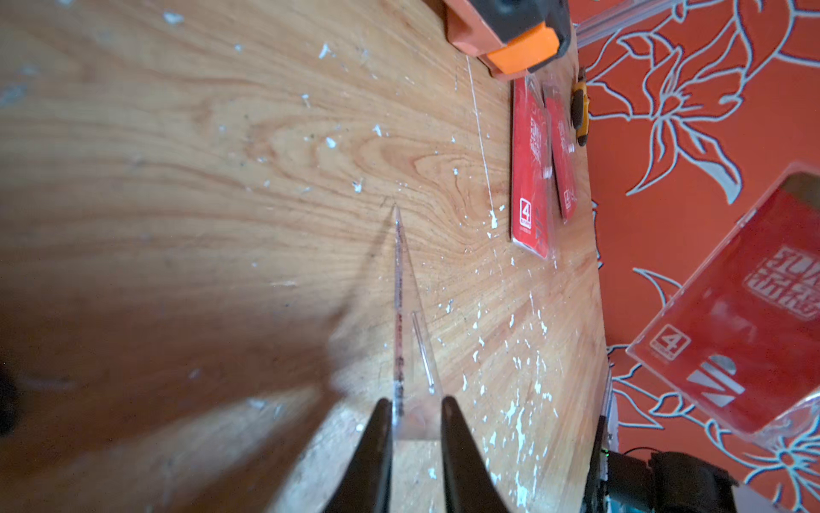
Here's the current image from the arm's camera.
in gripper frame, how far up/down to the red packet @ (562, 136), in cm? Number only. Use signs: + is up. 4.0
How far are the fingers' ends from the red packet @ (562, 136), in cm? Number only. 40.0
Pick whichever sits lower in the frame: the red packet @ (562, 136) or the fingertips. the fingertips
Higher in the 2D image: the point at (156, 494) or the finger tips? the finger tips
